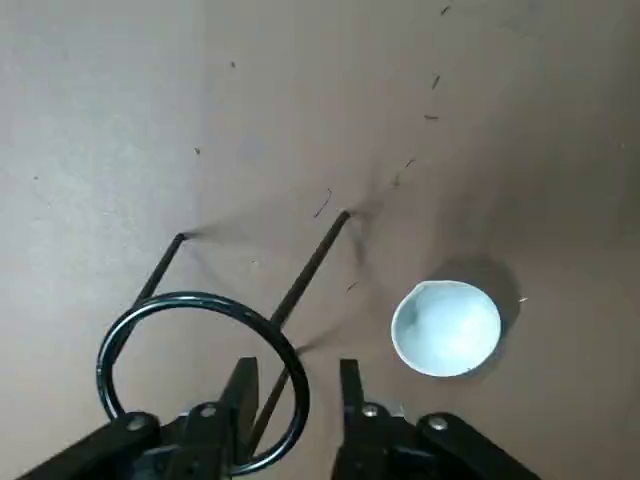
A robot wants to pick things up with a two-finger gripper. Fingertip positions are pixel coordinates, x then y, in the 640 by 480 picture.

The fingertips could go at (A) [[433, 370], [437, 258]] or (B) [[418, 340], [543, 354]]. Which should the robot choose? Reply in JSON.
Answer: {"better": "A", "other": "finger_hits_object"}

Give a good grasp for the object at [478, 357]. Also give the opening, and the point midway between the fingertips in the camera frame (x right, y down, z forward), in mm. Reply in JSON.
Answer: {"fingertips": [[377, 339], [505, 293]], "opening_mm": 87, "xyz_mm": [78, 50, 255]}

